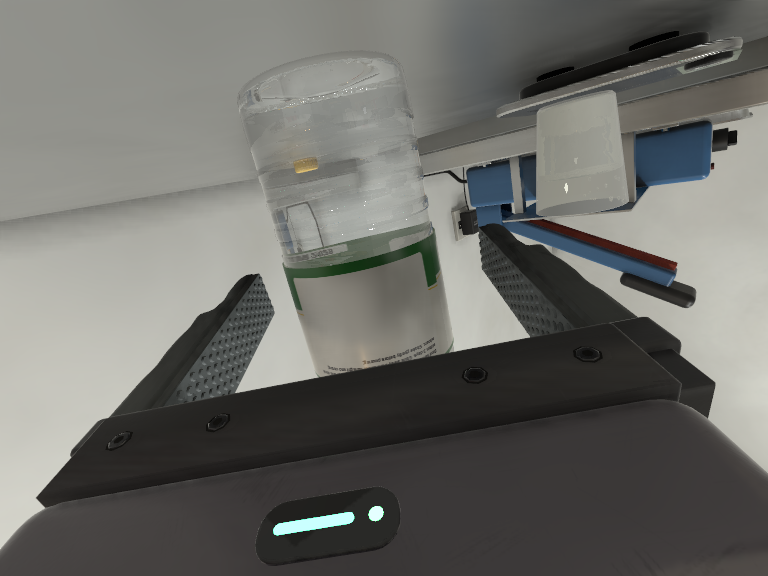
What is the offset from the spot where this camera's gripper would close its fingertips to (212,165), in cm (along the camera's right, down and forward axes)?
(-13.7, -9.4, 11.8)

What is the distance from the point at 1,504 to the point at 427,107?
56.7 cm

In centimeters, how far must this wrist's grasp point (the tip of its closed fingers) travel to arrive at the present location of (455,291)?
88.7

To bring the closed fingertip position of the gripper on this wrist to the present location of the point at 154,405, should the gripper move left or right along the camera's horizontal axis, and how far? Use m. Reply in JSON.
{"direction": "left", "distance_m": 0.057}

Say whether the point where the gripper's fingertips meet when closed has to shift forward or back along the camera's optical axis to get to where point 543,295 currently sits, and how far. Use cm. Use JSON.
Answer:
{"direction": "back", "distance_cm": 7.6}

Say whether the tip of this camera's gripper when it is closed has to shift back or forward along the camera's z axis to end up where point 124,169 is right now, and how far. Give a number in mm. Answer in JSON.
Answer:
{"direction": "forward", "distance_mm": 44}

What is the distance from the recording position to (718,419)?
1.50 meters

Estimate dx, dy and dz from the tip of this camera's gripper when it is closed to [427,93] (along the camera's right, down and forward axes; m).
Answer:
(0.031, -0.101, 0.019)

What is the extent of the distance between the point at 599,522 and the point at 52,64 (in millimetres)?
129

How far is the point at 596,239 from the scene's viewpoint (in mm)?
567

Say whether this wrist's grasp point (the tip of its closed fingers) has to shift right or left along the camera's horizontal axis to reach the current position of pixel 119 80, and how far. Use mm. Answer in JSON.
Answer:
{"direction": "left", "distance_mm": 64}

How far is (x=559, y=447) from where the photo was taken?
1.98 inches

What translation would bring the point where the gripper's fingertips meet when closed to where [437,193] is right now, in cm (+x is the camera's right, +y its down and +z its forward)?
(14.7, -24.1, 77.4)

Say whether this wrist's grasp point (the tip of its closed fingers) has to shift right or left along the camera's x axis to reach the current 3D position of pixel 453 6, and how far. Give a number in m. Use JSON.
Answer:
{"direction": "right", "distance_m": 0.025}

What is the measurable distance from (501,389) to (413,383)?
0.02 meters

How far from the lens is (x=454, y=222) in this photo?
3.336ft

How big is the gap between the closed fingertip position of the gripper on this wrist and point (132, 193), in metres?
0.34

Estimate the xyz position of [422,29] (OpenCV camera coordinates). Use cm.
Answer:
(1.1, -7.7, 10.8)

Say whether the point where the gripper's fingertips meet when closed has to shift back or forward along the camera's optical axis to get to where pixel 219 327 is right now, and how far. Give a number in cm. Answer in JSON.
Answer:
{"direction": "back", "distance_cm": 4.9}

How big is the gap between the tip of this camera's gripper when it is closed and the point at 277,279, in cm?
46.0
